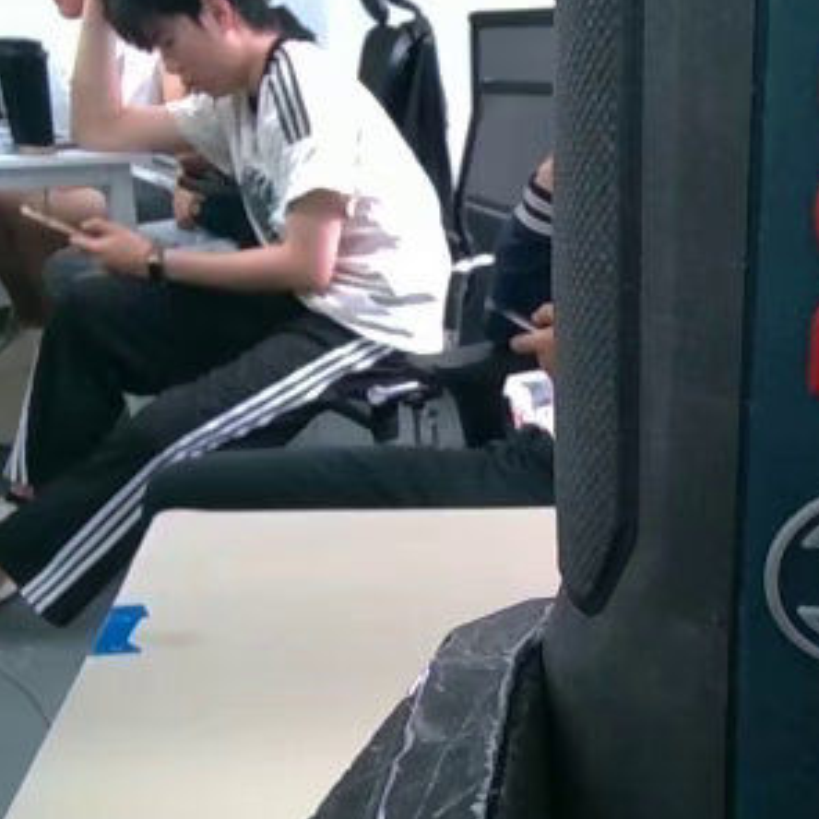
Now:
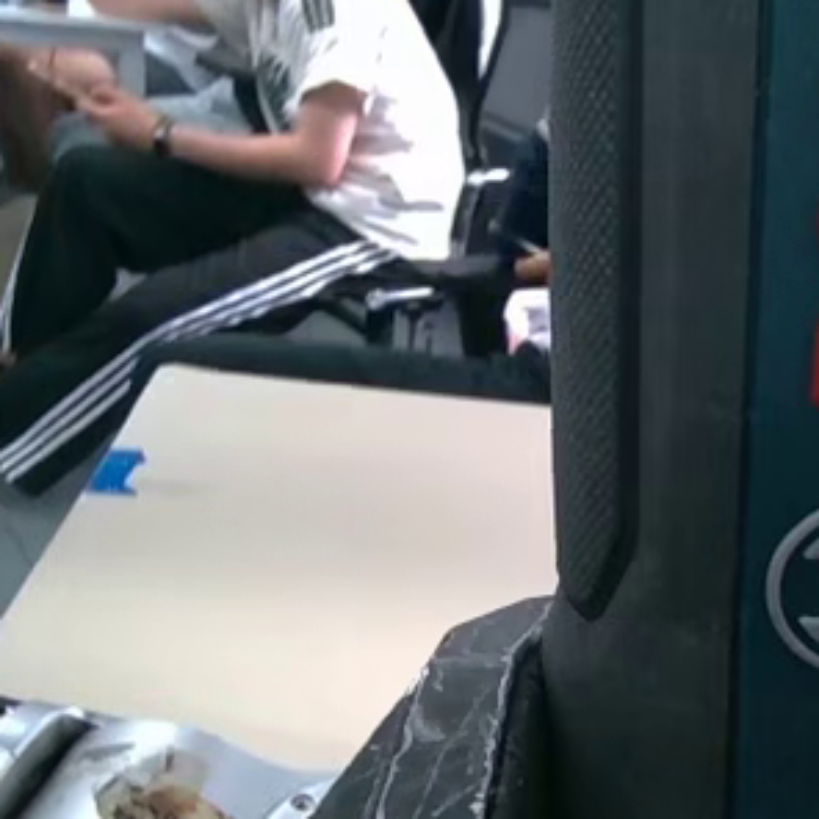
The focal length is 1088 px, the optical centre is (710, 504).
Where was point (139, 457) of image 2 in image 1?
[142, 612]
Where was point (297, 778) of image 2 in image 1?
out of view
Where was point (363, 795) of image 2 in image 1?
on the gripper
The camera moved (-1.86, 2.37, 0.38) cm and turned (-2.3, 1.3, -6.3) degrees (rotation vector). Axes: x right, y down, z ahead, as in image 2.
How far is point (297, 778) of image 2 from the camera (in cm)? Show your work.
Same point in image 1: out of view, so can't triangulate
Estimated depth ≈ 25.9 cm
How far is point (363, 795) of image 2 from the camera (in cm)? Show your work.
Same point in image 1: it moves with the camera, so can't triangulate
Estimated depth ≈ 6.5 cm
